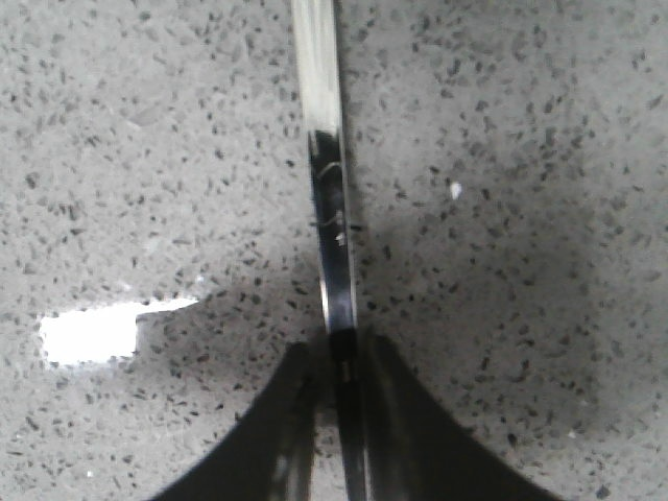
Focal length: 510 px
The vector from the surface at (650, 375) to the surface at (329, 116) has a length of 10 centimeters.
The Euclidean distance from the surface at (519, 150) to the surface at (335, 112) measures 4 centimeters.
From the lens, the surface at (358, 48) is about 11 centimeters away.
Going straight from the surface at (358, 48) to the surface at (502, 159) covers 4 centimeters.
